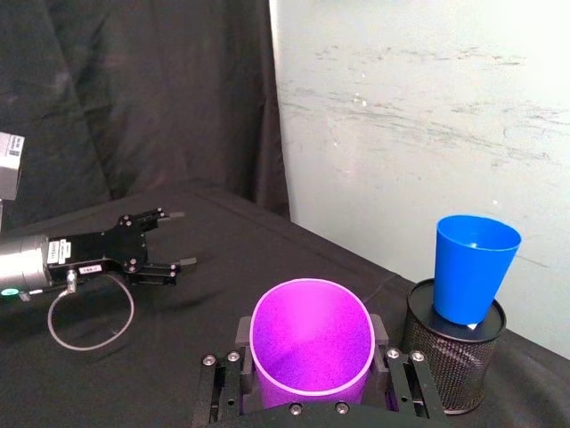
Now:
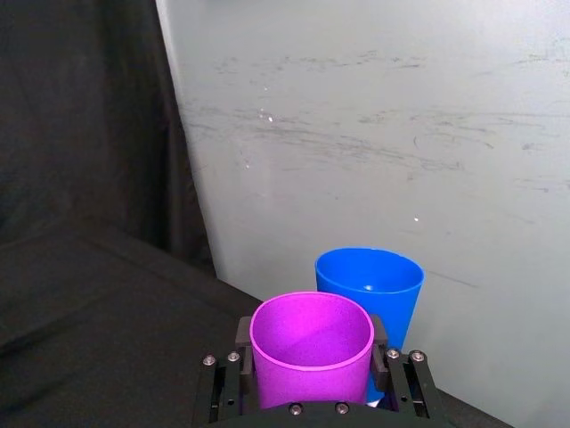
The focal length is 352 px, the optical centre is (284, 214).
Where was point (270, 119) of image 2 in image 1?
[364, 103]
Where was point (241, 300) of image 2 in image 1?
[341, 253]
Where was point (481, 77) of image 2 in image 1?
out of view
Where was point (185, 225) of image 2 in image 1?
[270, 192]
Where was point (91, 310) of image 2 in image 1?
[222, 248]
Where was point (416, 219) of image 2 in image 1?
[495, 202]
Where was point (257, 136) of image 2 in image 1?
[349, 118]
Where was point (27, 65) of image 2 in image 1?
[168, 47]
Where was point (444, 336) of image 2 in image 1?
[508, 310]
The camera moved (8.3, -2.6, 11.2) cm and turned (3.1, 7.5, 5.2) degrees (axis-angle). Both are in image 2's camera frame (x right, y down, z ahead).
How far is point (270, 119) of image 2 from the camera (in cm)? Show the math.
Match in image 1: (364, 103)
Lens distortion: small
Without the rotation = (364, 103) rotated by (-3.1, -7.5, -5.2) degrees = (307, 121)
Shift in x = 307 - 270 = 37 px
Pixels from centre = 307 - 284 = 23 px
Depth = (focal length · move right - pixels from centre · move ahead) / shift = (352 · 8.3 - 23 · 11.2) / 37 = (2921.6 - 257.6) / 37 = 2664 / 37 = 72.0 cm
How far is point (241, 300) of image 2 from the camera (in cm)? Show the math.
Match in image 1: (341, 253)
Lens distortion: small
Without the rotation = (341, 253) rotated by (-3.1, -7.5, -5.2) degrees = (299, 269)
Shift in x = 299 - 241 = 58 px
Pixels from centre = 299 - 284 = 15 px
Depth = (focal length · move right - pixels from centre · move ahead) / shift = (352 · 8.3 - 15 · 11.2) / 58 = (2921.6 - 168) / 58 = 2753.6 / 58 = 47.5 cm
